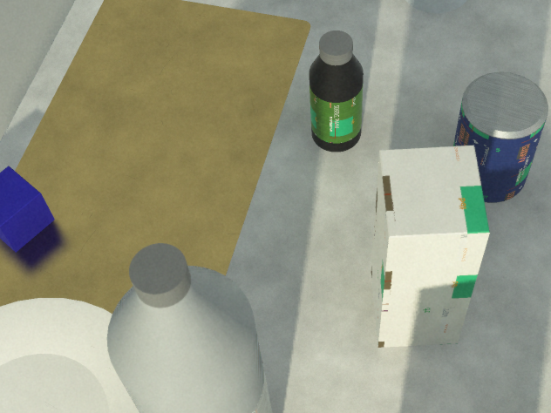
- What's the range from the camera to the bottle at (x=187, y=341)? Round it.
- 48 cm
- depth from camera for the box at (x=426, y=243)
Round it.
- 60 cm
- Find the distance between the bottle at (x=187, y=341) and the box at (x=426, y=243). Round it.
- 20 cm
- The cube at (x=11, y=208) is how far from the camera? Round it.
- 80 cm
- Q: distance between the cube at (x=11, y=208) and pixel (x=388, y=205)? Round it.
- 37 cm
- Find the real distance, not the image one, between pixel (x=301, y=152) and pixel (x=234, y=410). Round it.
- 38 cm
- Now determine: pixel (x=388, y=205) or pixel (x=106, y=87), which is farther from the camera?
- Pixel (x=106, y=87)
